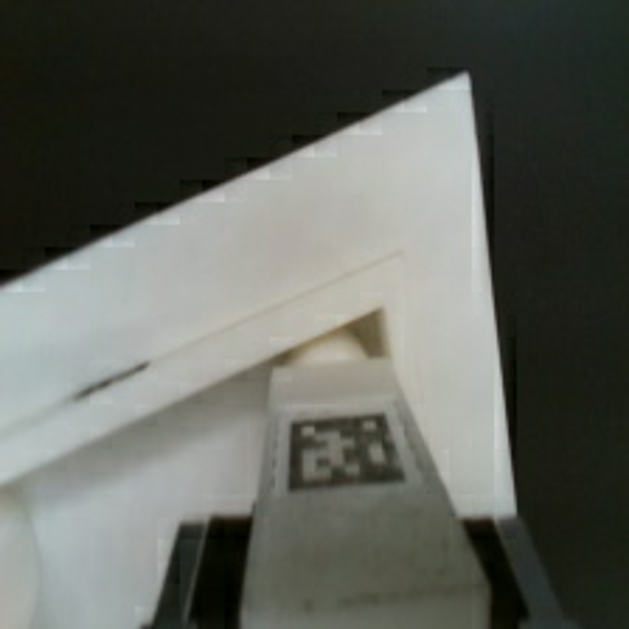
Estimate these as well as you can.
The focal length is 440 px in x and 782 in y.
The camera is separated from the surface at (85, 167) by 140 millimeters.
The camera is separated from the surface at (540, 447) by 145 millimeters.
The camera is separated from the surface at (532, 304) by 139 millimeters.
The camera is separated from the surface at (411, 256) by 111 millimeters.
The camera is separated from the surface at (327, 57) by 133 millimeters.
The camera is separated from the surface at (397, 200) by 110 millimeters.
